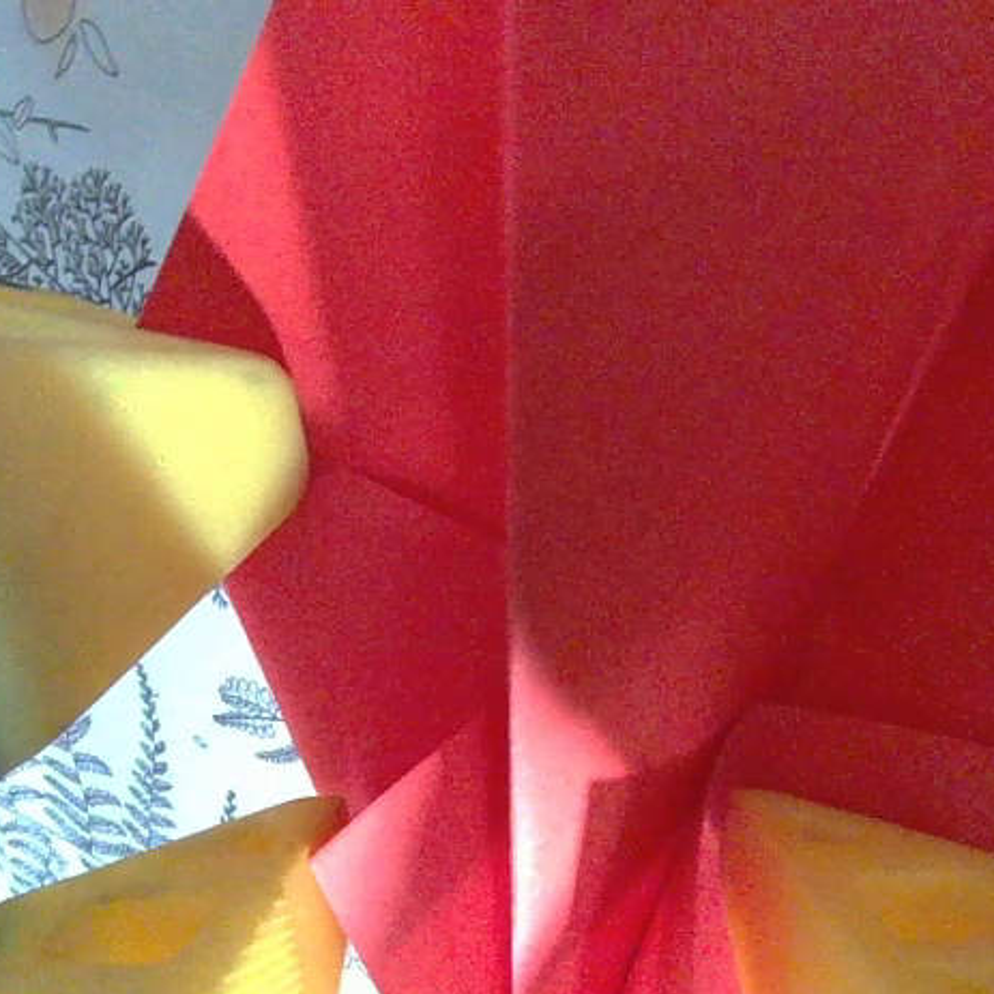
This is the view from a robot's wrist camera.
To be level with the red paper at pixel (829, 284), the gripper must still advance 0.6 cm.
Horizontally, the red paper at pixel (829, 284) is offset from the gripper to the right.
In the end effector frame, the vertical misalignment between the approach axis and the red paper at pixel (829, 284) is 5.9 cm up.
